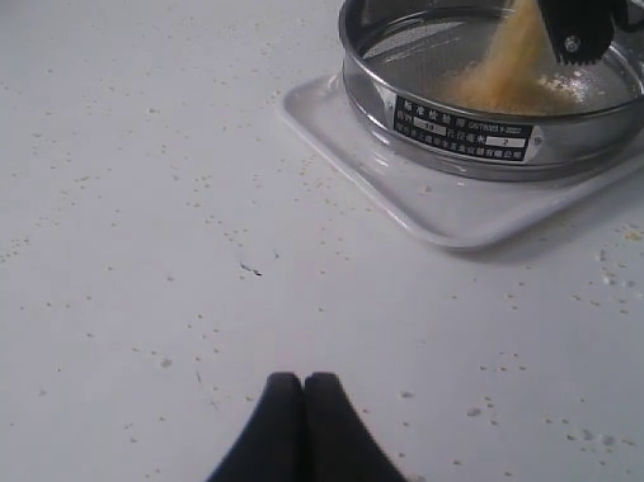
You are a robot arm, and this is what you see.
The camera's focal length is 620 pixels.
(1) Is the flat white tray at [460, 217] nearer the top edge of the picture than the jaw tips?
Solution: yes
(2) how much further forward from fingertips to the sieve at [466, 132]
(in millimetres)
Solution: ~236 millimetres
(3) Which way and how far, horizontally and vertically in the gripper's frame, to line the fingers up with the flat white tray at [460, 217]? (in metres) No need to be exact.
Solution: right: 0.09 metres and down: 0.03 metres
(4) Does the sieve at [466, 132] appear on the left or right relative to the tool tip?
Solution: right
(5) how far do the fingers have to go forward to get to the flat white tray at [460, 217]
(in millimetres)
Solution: ~224 millimetres
